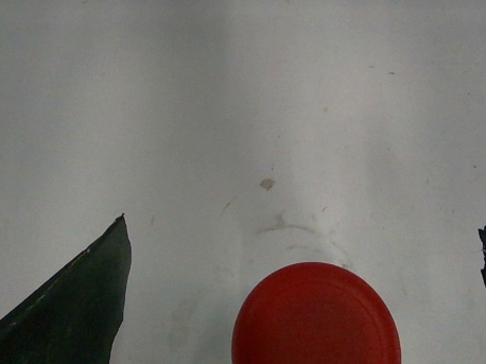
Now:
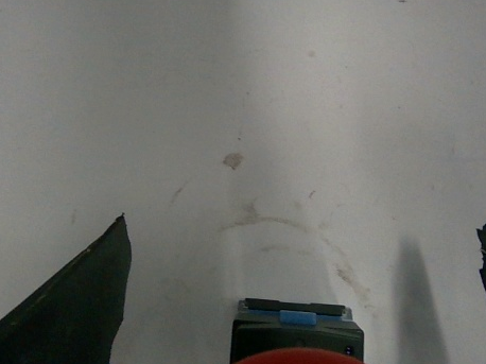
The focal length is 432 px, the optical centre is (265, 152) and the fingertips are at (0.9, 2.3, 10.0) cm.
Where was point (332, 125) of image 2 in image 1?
[340, 161]
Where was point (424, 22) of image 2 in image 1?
[408, 89]
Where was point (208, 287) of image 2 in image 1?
[247, 273]
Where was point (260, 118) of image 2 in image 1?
[287, 154]
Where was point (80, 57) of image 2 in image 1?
[157, 108]
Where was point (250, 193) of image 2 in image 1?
[280, 207]
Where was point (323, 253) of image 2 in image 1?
[332, 252]
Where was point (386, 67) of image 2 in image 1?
[380, 120]
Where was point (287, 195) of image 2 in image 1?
[306, 210]
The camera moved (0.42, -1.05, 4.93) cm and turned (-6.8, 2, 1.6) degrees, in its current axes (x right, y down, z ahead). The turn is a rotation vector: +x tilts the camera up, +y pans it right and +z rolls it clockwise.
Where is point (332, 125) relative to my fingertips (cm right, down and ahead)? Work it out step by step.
Match in image 1: (340, 161)
Lens distortion: small
With the camera's turn undone = (340, 161) rotated by (6.8, -2, -1.6) degrees = (324, 108)
Shift in y = 108 - 125 = -17 px
Pixels from centre = 108 - 152 = -44 px
Depth = (focal length * move down - pixels from centre * move ahead) / shift = (432 * (-1.05) - (-44) * 4.93) / (-17) = (-453.6 - (-216.92)) / (-17) = -236.68 / (-17) = 13.9 cm
Right of the camera = (x - centre x) * depth / focal length = (332 - 265) * 13.9 / 432 = 2.2 cm
Down from the camera = (y - centre y) * depth / focal length = (125 - 152) * 13.9 / 432 = -0.9 cm
Offset = (right, down, depth) - fingertips = (2.2, -0.9, 13.9) - (0.9, 2.3, 10.0) = (1.3, -3.2, 3.9) cm
Between the fingers? no
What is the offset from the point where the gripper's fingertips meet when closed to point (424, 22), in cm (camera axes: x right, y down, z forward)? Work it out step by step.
Match in image 1: (408, 89)
Lens distortion: small
With the camera's turn undone = (408, 89) rotated by (6.8, -2, -1.6) degrees = (392, 33)
Shift in x = 392 - 424 = -32 px
Pixels from centre = 392 - 265 = 127 px
Depth = (focal length * move right - pixels from centre * move ahead) / shift = (432 * 0.42 - 127 * 4.93) / (-32) = (181.44 - 626.11) / (-32) = -444.67 / (-32) = 13.9 cm
Right of the camera = (x - centre x) * depth / focal length = (424 - 265) * 13.9 / 432 = 5.1 cm
Down from the camera = (y - centre y) * depth / focal length = (22 - 152) * 13.9 / 432 = -4.2 cm
Offset = (right, down, depth) - fingertips = (5.1, -4.2, 13.9) - (0.9, 2.3, 10.0) = (4.2, -6.5, 3.9) cm
Between the fingers? no
